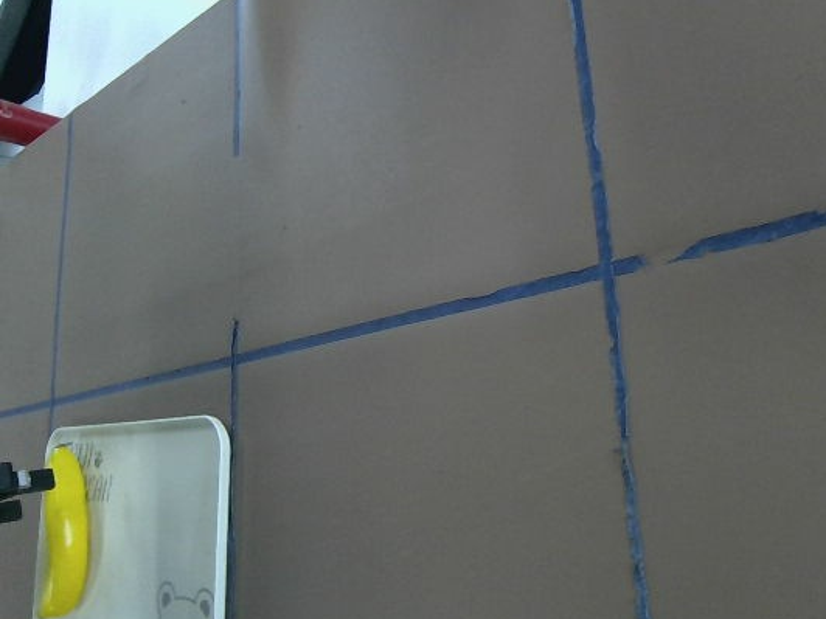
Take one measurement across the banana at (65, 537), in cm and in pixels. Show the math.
Real span ≈ 17.8 cm
Edge pixels: (62, 614), (69, 448)
Apparent span = sqrt((69 - 62)^2 + (614 - 448)^2) = 166 px
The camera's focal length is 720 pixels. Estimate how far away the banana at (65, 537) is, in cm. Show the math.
Depth = focal length * real span / apparent span = 720 * 17.8 / 166 = 77.2 cm
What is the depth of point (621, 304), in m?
0.44
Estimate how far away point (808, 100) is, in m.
0.38
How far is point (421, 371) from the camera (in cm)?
52.9
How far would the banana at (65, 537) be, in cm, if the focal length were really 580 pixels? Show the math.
Depth = focal length * real span / apparent span = 580 * 17.8 / 166 = 62.2 cm
